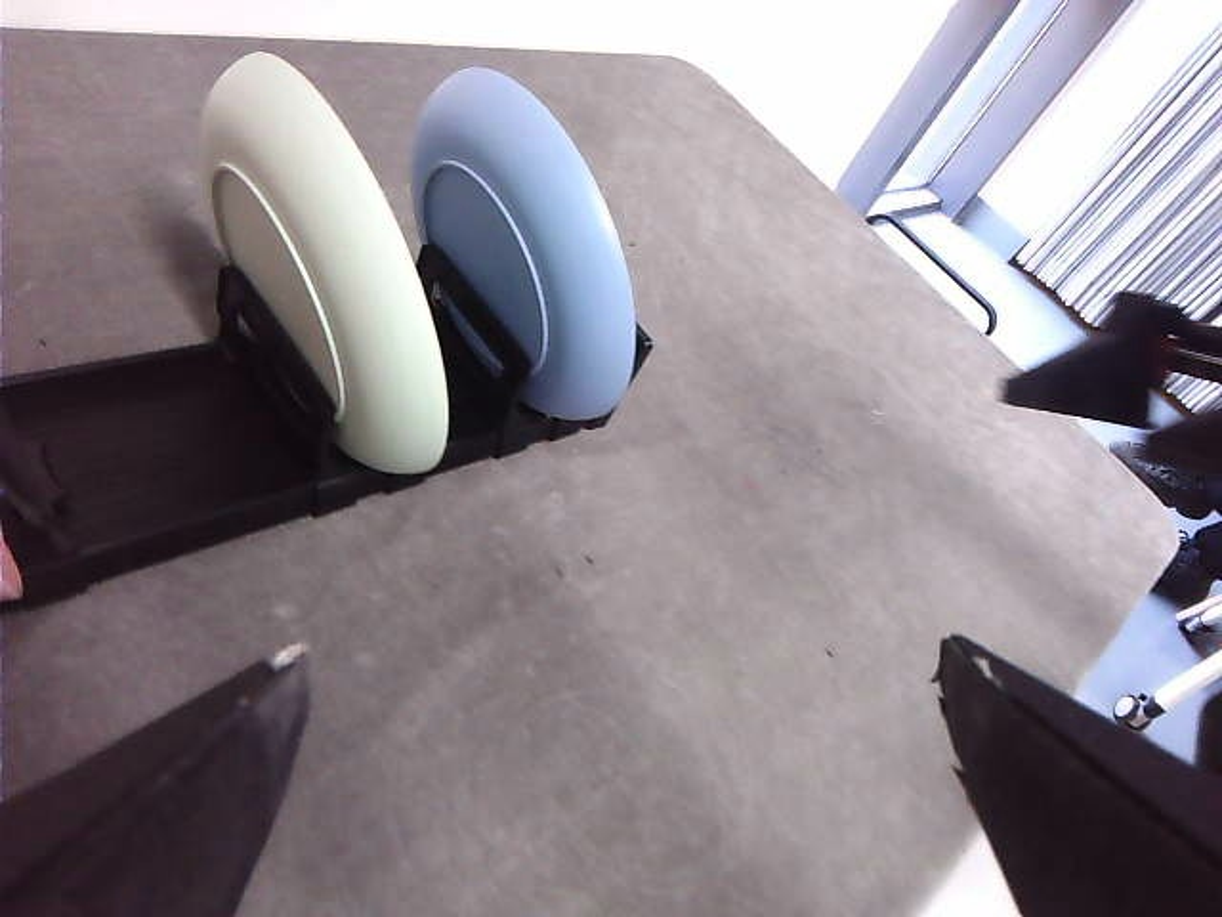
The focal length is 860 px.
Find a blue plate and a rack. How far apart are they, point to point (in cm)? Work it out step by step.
Blue plate: at (526, 237), depth ≈ 41.2 cm
Rack: at (134, 449), depth ≈ 42.8 cm
Gap in the image plane ≈ 21.8 cm
Depth gap = 42.8 - 41.2 = 1.6 cm
Distance = sqrt(gap in the image plane^2 + depth gap^2) = sqrt(21.8^2 + 1.6^2) = 21.9 cm
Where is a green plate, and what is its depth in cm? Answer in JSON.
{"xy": [327, 258], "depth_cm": 33.2}
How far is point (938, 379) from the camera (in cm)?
84.2
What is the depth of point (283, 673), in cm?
11.5
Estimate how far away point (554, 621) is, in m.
0.469
